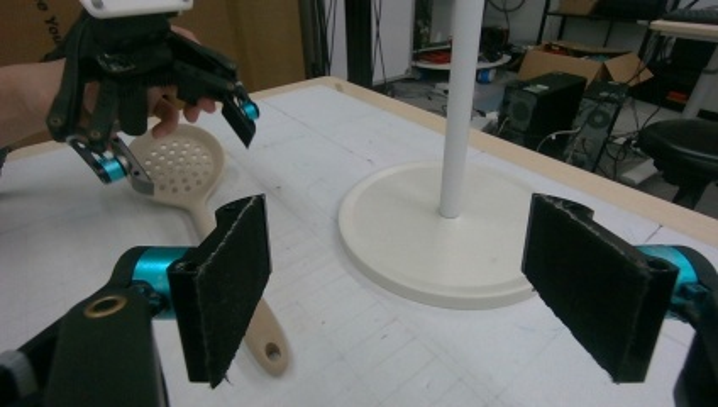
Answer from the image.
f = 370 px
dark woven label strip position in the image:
Not in this picture
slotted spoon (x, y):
(180, 173)
